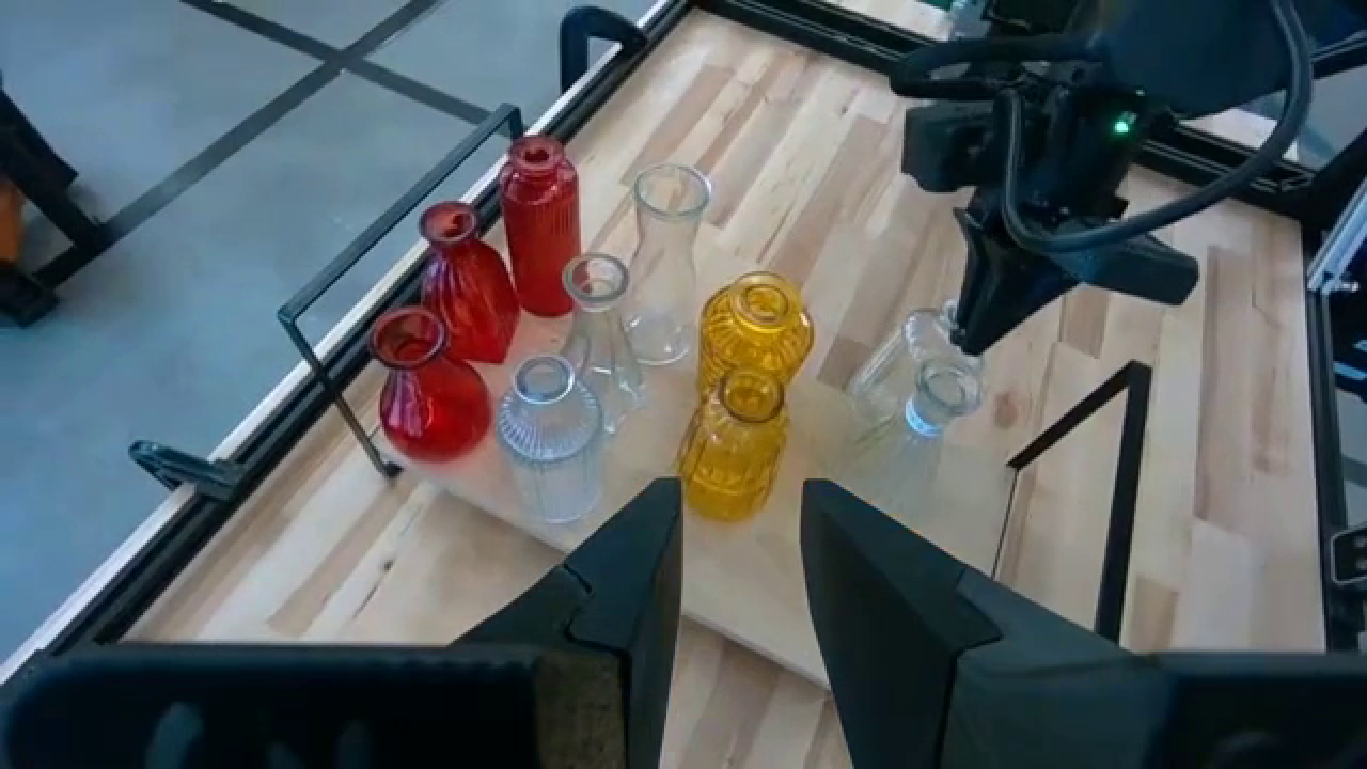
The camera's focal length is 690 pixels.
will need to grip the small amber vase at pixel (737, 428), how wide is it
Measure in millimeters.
54 millimeters
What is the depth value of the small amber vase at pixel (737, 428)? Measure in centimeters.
37.5 centimeters
